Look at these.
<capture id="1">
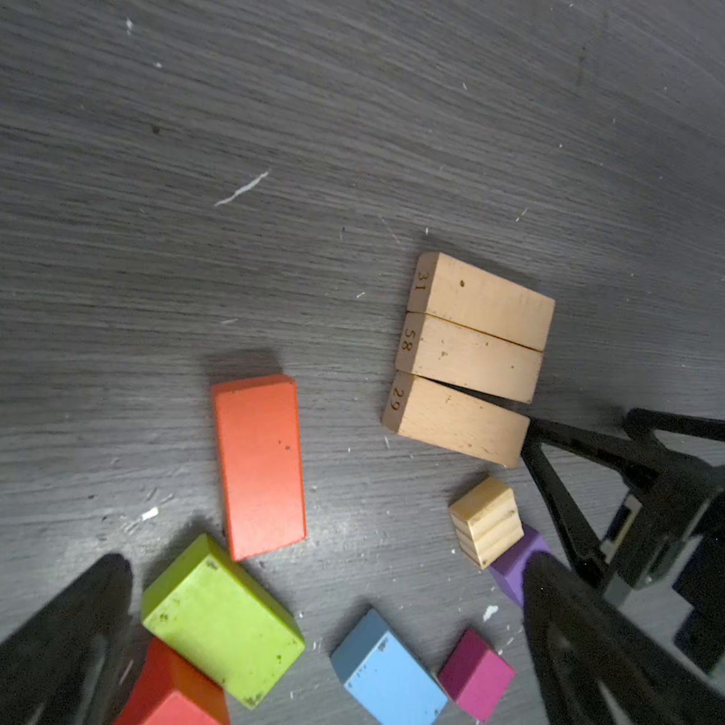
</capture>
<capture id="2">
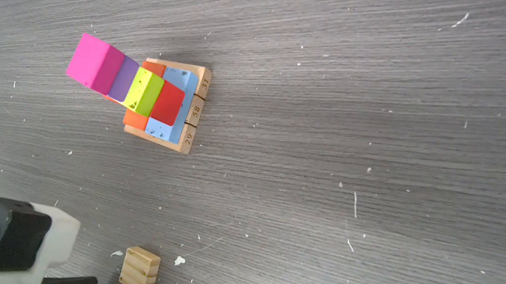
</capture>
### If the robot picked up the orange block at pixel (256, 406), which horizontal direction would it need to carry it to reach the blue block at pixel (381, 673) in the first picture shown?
right

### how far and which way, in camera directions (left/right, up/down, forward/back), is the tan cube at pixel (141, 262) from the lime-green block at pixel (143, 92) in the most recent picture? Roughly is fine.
left 2 cm, then down 13 cm, then forward 5 cm

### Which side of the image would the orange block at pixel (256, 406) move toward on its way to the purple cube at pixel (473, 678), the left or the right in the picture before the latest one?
right

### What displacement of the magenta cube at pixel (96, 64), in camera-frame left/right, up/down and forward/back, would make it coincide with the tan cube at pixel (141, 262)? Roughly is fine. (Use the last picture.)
right 1 cm, then down 14 cm, then forward 6 cm

